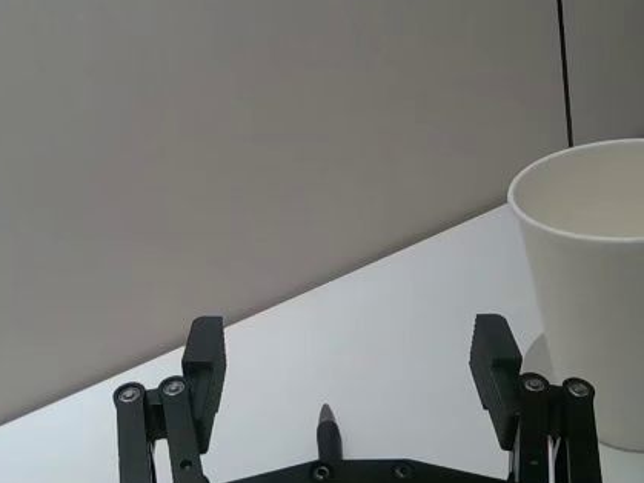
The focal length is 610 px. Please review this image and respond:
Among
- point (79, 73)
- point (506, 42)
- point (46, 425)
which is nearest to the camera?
point (79, 73)

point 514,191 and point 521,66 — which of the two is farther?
point 521,66

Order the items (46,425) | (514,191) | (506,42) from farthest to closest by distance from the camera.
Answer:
(506,42)
(46,425)
(514,191)

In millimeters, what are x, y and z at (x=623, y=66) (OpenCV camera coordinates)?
(251, -145, 491)

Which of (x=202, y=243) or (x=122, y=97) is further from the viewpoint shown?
(x=202, y=243)

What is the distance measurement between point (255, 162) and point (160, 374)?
149 mm

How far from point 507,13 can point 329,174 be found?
176 mm

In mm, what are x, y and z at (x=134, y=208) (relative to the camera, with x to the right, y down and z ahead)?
(-115, -20, 371)

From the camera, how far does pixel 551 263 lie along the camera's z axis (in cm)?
23.0

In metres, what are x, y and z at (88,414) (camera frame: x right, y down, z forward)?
(-0.143, 0.106, 0.376)

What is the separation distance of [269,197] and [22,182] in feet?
0.49

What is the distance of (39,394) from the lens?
1.275 ft

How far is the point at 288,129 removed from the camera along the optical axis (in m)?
0.39

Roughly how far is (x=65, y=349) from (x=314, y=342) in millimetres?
157

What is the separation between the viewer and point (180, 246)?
39.2 centimetres

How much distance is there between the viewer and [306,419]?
0.33 m

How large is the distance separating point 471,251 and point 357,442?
181 millimetres

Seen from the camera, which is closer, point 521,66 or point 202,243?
point 202,243

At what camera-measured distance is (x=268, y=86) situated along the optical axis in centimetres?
37.6

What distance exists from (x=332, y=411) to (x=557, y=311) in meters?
0.14

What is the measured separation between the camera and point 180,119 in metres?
0.36

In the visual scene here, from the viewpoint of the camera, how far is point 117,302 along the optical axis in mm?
388

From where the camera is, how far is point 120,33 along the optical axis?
33.1 centimetres
